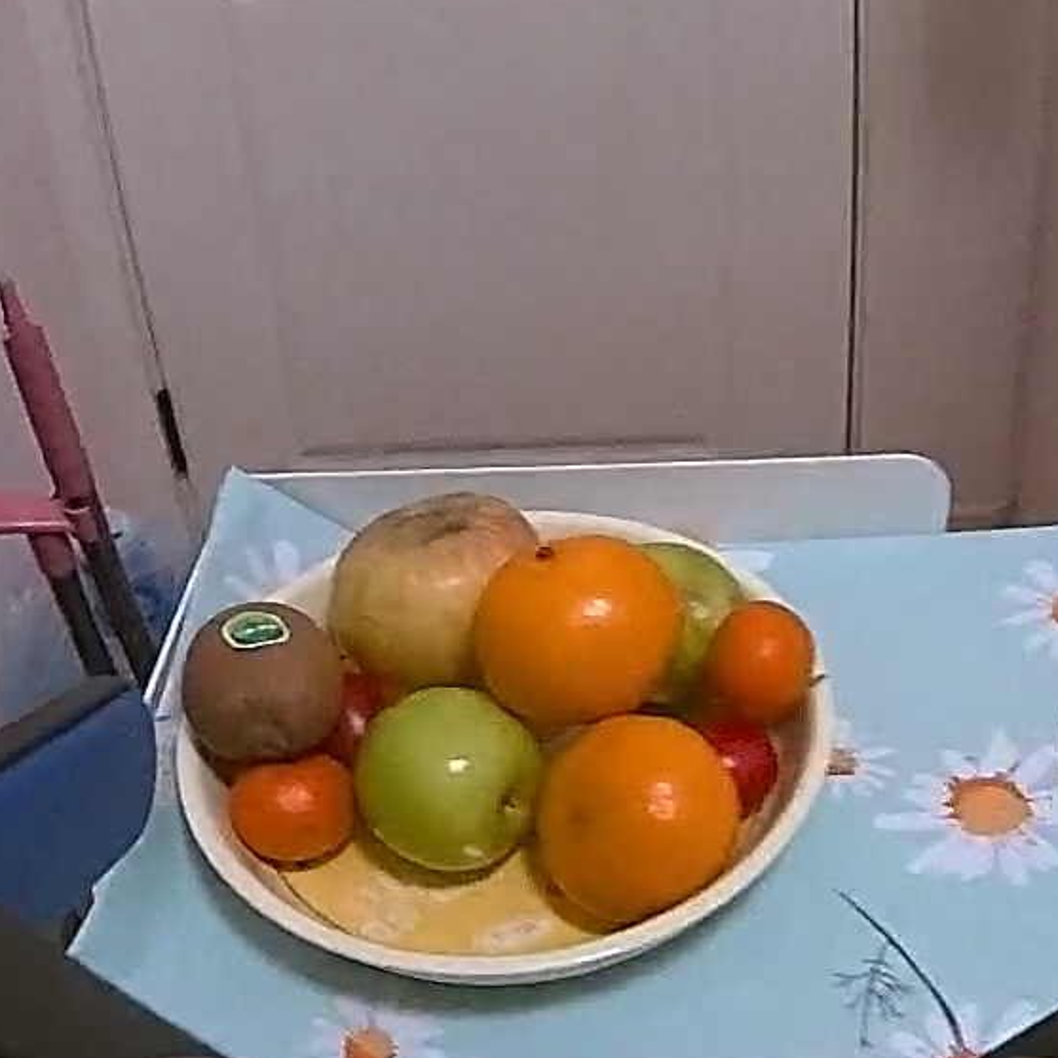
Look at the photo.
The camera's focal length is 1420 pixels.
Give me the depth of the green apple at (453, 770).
Estimated at 15.2 inches.
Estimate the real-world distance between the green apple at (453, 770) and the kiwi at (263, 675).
The distance is about 2.5 inches.
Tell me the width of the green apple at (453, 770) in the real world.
Probably around 2.0 inches.
